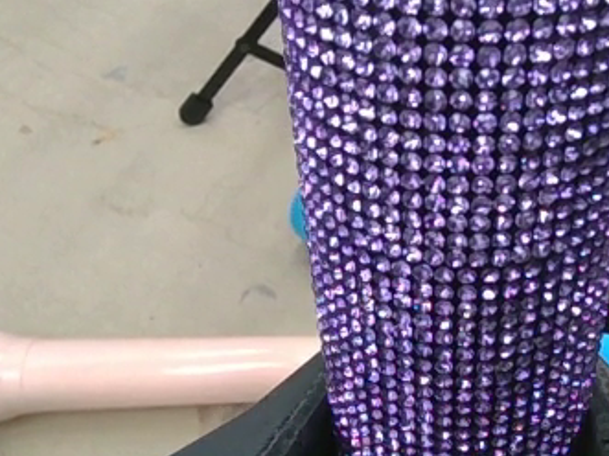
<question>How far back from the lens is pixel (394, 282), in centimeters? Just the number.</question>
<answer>8.1</answer>
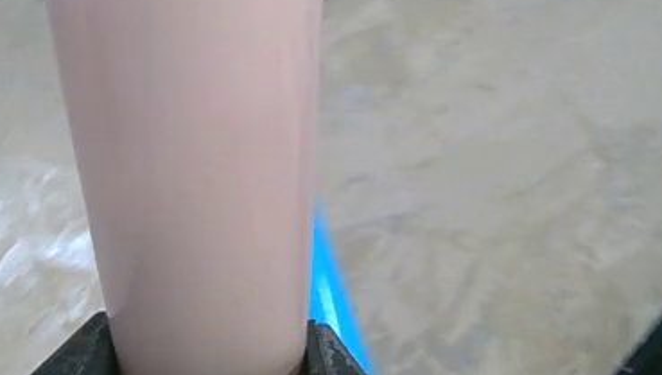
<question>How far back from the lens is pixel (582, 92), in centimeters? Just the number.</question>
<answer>50.4</answer>
